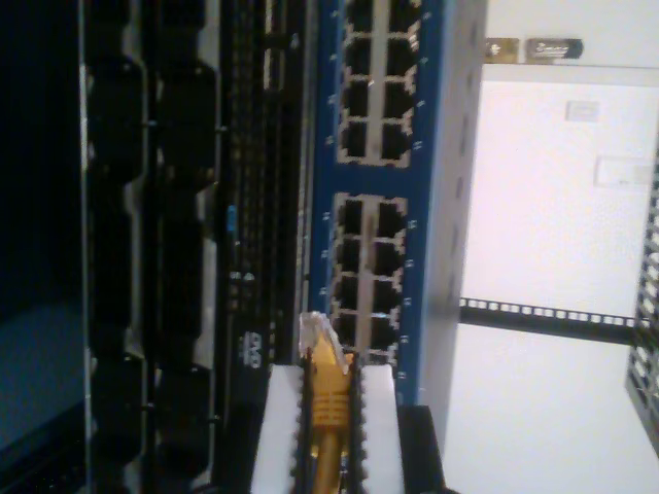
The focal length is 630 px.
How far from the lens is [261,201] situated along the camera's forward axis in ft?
0.730

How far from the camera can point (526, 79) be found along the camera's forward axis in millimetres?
3070

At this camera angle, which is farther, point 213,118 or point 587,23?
point 587,23

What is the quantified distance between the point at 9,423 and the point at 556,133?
3069 mm

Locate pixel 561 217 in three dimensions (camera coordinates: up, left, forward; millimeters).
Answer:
(131, -1092, 3066)

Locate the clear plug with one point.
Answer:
(314,332)

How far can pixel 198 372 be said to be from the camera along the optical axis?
237 mm

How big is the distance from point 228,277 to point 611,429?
2118 millimetres

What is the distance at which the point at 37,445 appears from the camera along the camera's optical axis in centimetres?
41.2

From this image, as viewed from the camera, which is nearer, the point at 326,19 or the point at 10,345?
the point at 326,19

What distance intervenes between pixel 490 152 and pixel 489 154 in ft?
0.040

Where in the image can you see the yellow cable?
(326, 395)

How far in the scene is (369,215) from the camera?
0.735 ft

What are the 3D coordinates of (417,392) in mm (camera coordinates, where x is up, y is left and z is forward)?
(-54, -30, 230)

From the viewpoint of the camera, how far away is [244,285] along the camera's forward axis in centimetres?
22.9

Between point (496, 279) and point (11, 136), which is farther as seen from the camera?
point (496, 279)

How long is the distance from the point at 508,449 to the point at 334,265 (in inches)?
81.10

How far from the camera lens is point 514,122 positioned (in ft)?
10.276

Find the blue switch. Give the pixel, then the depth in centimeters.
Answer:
[432,205], 21.9 centimeters

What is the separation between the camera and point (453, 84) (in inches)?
9.84
